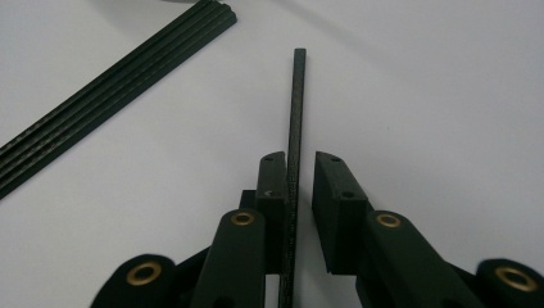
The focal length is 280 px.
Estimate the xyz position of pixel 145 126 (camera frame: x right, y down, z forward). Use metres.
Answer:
(-0.064, -0.014, 0.140)

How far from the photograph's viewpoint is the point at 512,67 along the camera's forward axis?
0.139m

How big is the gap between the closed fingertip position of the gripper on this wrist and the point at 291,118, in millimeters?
32

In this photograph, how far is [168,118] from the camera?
0.141 metres

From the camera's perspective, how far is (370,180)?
0.120m

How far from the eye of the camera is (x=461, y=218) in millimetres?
111

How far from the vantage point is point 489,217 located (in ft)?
0.362

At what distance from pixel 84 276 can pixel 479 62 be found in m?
0.209

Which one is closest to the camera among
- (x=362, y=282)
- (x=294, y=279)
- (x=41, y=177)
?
(x=362, y=282)

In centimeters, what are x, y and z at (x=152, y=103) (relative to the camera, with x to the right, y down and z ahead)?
(-6.3, -2.6, 14.6)

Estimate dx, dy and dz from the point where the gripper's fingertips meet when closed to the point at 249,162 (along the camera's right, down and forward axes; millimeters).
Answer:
(-19, -3, 15)

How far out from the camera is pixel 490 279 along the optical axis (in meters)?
0.052

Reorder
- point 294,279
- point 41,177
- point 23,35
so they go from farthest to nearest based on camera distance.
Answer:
point 23,35 > point 41,177 > point 294,279

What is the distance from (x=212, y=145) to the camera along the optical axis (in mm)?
133

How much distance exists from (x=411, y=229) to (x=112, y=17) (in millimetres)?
205

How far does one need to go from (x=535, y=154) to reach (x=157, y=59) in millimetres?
187

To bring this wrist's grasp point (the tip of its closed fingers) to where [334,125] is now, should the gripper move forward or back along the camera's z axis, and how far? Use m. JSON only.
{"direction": "forward", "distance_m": 0.020}

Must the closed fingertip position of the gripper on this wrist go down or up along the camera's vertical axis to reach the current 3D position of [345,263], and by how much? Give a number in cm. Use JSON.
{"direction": "down", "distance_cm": 2.2}

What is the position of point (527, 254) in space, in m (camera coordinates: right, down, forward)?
(0.096, 0.038, 0.104)

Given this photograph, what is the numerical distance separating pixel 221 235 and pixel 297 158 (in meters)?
0.067

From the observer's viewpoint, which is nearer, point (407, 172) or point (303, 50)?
point (407, 172)

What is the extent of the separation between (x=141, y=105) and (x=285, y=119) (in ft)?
0.250

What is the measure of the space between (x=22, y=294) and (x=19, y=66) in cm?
13.1

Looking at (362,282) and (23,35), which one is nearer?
(362,282)

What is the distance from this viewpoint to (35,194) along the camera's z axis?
0.422 ft

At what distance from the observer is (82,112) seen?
14.2cm
